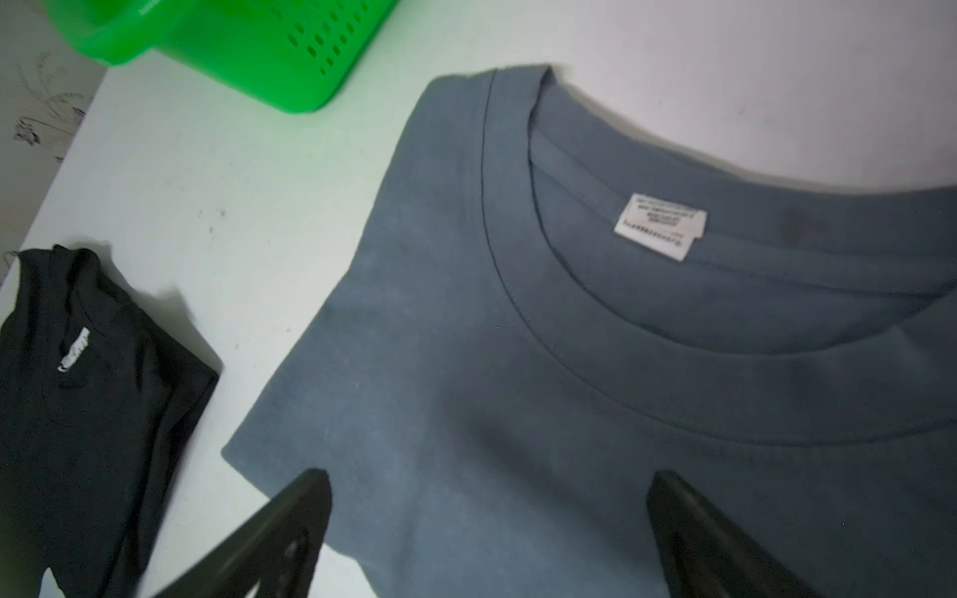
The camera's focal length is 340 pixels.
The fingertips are 5 cm off the table.
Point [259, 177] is 0 cm above the table.
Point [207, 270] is 0 cm above the table.
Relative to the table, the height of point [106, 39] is 10 cm.
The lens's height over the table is 15 cm.
